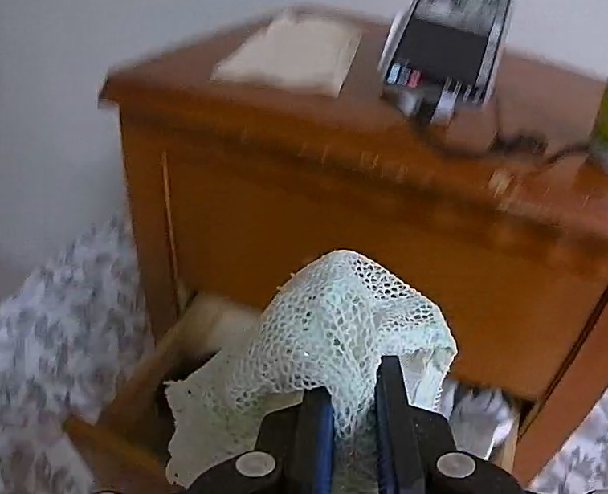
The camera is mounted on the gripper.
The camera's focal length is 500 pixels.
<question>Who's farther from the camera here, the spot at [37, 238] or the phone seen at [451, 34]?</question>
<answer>My answer is the spot at [37, 238].</answer>
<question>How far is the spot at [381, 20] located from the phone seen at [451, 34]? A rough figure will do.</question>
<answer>Best guess: 13 inches.</answer>
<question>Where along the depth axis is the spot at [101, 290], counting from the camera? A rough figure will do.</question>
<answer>It's 34 inches away.</answer>
